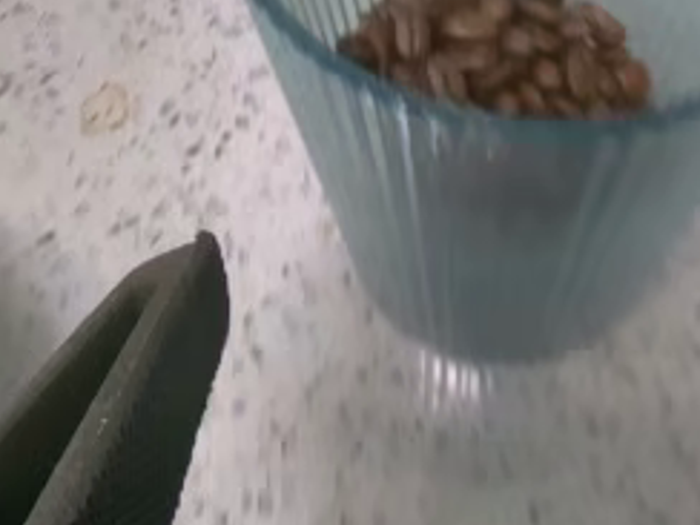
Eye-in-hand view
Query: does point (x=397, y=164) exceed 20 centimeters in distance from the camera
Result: Nope.
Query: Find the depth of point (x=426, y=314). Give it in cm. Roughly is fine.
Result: Around 18 centimeters.
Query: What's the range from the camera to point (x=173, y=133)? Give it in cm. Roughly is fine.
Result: Close to 24 centimeters.
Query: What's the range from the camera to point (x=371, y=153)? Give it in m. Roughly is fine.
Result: About 0.13 meters.
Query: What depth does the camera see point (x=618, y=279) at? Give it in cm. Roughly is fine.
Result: Its depth is about 16 centimeters.
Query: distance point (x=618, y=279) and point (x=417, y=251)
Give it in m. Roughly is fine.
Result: Close to 0.04 meters.
